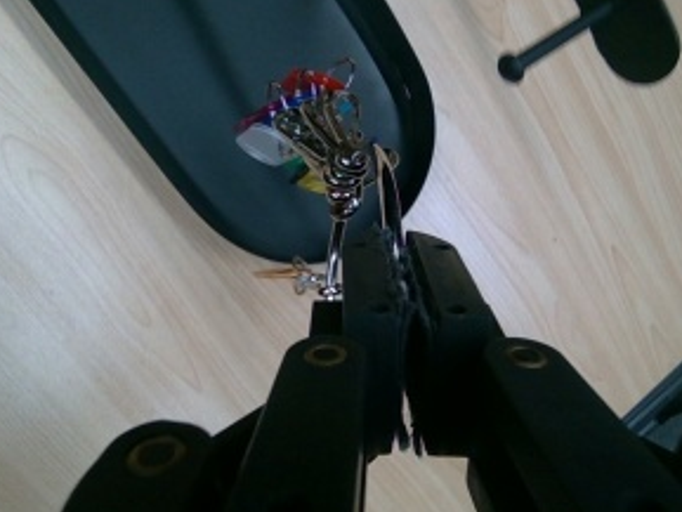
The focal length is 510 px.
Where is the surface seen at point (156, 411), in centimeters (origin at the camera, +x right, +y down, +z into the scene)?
(-10.8, 9.2, 30.4)

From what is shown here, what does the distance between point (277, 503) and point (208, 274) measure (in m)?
0.266

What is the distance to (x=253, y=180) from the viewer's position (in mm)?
305

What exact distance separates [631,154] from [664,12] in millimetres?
279

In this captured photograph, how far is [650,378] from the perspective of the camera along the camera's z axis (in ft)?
1.323

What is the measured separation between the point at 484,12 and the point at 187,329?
0.910 feet

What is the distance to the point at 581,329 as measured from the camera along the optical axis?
0.380 meters

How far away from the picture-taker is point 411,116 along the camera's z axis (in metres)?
0.322

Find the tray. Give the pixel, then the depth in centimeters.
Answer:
(185, 116), 29.1 centimeters

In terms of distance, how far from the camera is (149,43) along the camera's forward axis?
283 millimetres

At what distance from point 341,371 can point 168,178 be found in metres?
0.250

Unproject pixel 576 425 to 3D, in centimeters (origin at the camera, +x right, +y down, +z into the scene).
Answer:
(2.7, 2.0, 5.8)

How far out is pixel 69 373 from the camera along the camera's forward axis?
0.290m

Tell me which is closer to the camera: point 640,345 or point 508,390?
point 508,390

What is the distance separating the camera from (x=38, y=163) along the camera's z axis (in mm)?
279

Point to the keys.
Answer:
[319, 133]

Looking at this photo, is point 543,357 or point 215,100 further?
point 215,100

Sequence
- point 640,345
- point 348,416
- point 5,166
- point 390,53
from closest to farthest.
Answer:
1. point 348,416
2. point 5,166
3. point 390,53
4. point 640,345

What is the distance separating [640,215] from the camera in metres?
0.385
